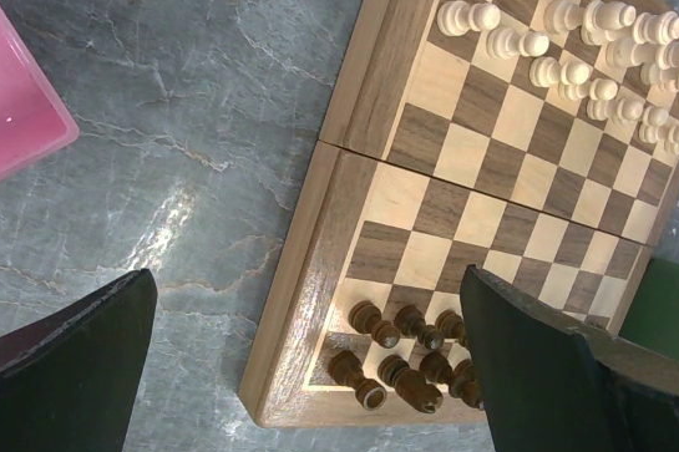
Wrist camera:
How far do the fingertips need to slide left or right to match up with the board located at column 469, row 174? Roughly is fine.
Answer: Seen from the wrist camera, the board located at column 469, row 174 is offset from the fingertips by 8 cm right.
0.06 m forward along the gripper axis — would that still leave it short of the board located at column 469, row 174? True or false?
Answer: true
